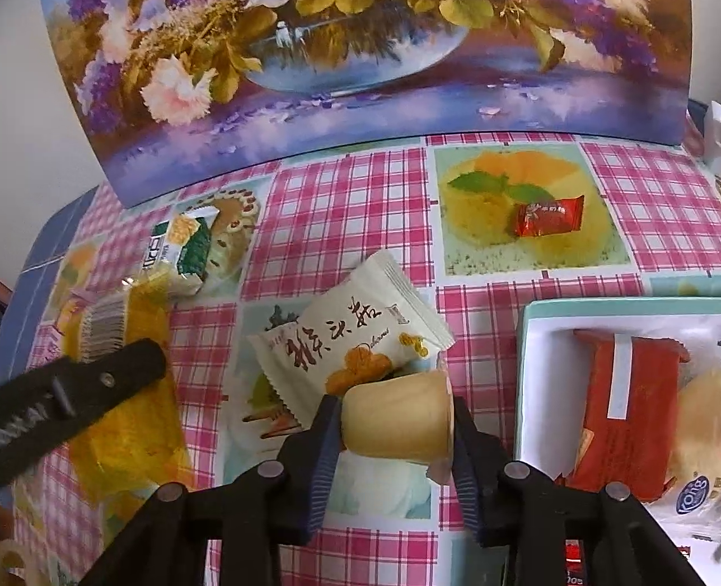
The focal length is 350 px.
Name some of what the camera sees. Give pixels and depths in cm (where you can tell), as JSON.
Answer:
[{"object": "pudding cup", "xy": [397, 418], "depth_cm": 10.4}, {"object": "tray", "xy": [529, 367]}]

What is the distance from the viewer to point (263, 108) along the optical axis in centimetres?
25.0

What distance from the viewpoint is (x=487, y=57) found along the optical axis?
7.60 inches

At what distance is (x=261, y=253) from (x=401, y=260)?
0.324ft

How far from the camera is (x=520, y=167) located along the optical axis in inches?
8.32

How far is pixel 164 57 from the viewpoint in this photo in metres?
0.214

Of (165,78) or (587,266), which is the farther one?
(165,78)

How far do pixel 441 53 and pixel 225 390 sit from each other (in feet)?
0.876

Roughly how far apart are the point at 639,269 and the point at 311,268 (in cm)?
20.2

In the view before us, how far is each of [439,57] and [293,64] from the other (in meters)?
0.110

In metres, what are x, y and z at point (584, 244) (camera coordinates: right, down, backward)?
(0.131, -0.031, -0.170)

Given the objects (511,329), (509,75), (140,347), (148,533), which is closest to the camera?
(148,533)

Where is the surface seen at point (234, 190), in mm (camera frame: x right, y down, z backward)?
(-113, -92, -281)

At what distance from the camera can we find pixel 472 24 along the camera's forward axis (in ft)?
0.580

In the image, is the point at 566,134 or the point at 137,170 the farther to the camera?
the point at 137,170

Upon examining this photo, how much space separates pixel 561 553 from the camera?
41 mm

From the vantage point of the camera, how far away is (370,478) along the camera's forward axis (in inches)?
5.68

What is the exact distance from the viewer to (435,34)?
0.189m
